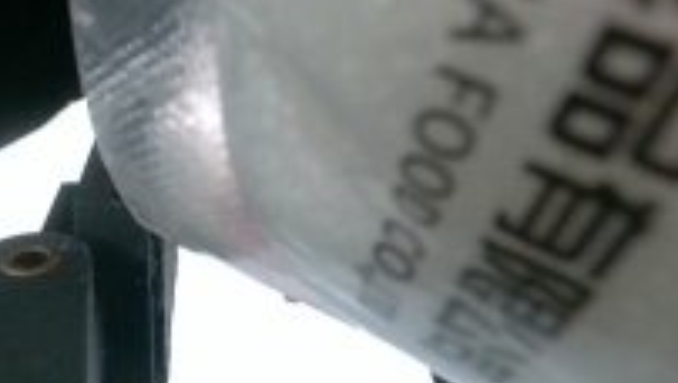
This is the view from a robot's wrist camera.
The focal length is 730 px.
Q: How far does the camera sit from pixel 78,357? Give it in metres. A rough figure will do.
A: Somewhere near 0.06 m.
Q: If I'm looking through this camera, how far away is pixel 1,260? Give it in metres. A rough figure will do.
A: The depth is 0.07 m.
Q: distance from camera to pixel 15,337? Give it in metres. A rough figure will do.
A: Close to 0.07 m.
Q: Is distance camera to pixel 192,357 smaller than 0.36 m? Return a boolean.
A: True
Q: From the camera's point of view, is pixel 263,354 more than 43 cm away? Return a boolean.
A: False
